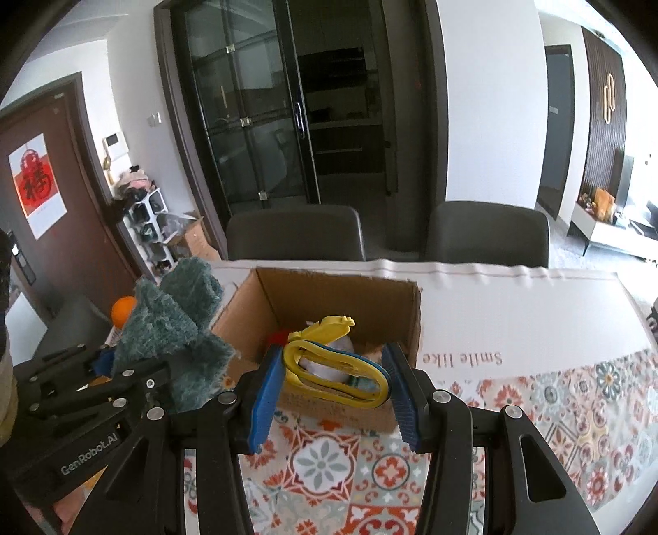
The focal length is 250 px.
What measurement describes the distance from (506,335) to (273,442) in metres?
0.432

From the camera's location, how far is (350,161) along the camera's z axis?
2.955 metres

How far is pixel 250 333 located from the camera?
35.8 centimetres

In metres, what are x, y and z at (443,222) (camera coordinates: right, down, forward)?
(0.269, -0.147, 0.561)

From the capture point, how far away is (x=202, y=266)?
136 mm

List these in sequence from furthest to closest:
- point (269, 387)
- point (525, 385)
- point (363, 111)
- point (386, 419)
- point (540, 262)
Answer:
point (363, 111) > point (540, 262) > point (525, 385) > point (386, 419) > point (269, 387)

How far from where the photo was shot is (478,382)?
1.080 ft

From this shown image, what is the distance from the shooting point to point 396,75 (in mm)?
1006

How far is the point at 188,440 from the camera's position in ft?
0.202

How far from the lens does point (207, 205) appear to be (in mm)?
1555

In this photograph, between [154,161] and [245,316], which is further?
[154,161]

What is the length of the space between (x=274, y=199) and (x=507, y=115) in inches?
58.17

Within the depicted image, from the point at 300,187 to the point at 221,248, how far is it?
0.776 m

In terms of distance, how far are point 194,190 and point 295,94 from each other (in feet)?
2.989

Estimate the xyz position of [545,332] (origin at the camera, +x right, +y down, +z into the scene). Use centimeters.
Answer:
(41.8, 9.6, 36.1)

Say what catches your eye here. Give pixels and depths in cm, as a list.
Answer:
- table (514,313): 41.2 cm
- box (337,296): 35.0 cm

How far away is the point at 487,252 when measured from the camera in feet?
1.809

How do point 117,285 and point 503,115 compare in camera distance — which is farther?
point 117,285
